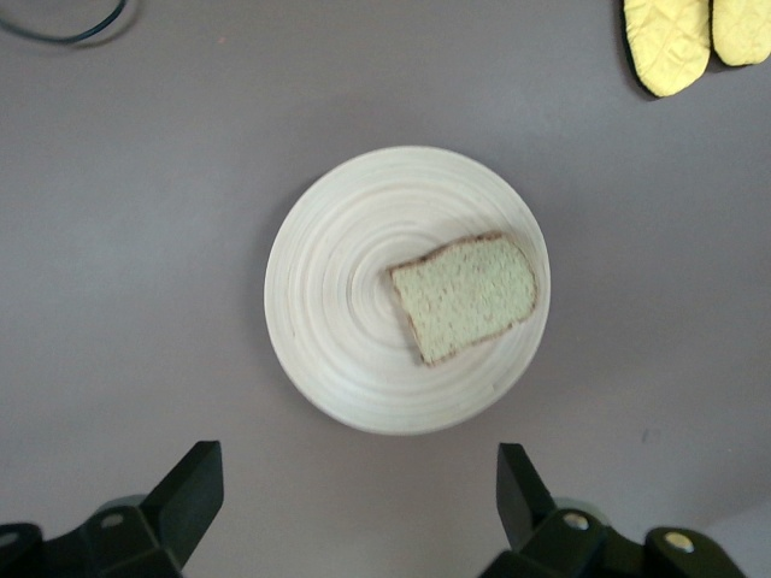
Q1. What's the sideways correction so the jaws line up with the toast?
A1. right 9.0 cm

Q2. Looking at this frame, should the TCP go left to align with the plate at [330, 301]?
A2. yes

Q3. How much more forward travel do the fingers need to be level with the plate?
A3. 33.5 cm

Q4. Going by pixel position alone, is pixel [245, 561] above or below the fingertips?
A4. below

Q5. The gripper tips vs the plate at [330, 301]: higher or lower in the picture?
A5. lower

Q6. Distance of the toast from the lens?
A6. 50.0 cm

